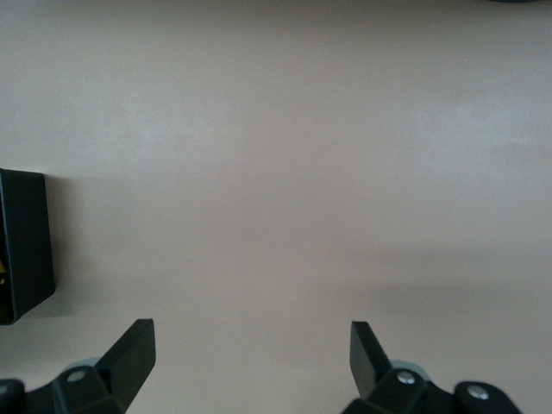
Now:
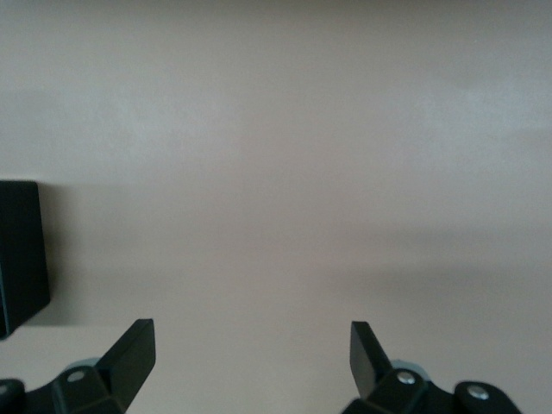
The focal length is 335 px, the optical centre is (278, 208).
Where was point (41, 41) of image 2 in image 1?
[59, 45]
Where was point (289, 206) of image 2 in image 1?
[286, 208]
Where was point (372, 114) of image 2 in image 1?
[367, 124]
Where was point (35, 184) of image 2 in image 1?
[43, 177]
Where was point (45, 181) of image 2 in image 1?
[52, 176]
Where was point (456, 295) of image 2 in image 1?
[444, 299]
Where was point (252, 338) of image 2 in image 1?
[246, 335]
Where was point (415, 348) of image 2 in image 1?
[403, 349]
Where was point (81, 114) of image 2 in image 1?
[92, 114]
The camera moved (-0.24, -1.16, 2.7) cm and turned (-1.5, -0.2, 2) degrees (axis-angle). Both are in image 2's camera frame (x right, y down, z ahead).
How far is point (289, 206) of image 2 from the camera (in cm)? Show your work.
Same point in image 1: (286, 208)
Lens distortion: small
With the camera's turn undone = (286, 208) rotated by (1.5, 0.2, -2) degrees = (287, 199)
Shift in y = 199 - 206 = -7 px, too small to triangulate
Estimated depth ≈ 55.1 cm
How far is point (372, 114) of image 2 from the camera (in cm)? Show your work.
Same point in image 1: (367, 124)
Lens distortion: small
With the camera's turn undone = (367, 124) rotated by (1.5, 0.2, -2) degrees = (366, 111)
Shift in x = 366 - 372 = -6 px, too small to triangulate
Estimated depth ≈ 52.9 cm
